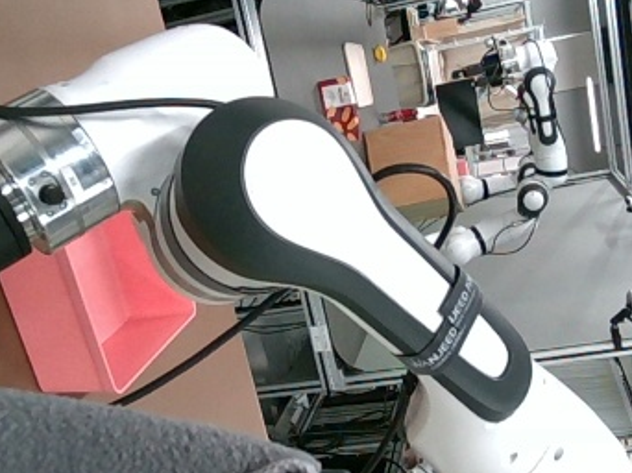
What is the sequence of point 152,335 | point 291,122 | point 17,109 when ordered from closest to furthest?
point 291,122 → point 17,109 → point 152,335

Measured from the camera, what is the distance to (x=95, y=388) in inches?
33.54

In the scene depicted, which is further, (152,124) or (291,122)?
(152,124)

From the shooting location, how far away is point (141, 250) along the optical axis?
1.043m

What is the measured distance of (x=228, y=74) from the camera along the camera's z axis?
17.46 inches

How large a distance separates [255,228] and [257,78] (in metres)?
0.134

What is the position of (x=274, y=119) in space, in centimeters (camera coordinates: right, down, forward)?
(-2.1, -6.0, 37.2)

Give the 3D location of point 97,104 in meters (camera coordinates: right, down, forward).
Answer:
(-0.119, -0.072, 0.399)

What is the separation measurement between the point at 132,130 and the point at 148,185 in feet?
0.108

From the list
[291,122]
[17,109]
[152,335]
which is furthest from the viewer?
[152,335]

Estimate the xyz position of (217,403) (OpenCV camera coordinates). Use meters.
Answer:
(-0.179, 0.306, 1.320)

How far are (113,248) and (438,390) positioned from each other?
0.710 meters

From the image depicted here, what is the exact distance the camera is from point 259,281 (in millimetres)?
390

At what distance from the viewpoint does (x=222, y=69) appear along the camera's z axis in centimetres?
44.2

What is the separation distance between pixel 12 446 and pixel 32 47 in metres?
0.915

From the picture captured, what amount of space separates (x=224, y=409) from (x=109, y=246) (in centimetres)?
45.2

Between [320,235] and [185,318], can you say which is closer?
[320,235]

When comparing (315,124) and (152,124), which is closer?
(315,124)

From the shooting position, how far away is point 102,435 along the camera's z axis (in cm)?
14.9

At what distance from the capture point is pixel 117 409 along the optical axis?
152 millimetres

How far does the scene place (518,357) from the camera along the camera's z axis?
44.4 centimetres

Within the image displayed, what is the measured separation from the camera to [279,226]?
0.365m

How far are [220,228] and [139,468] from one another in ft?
0.731
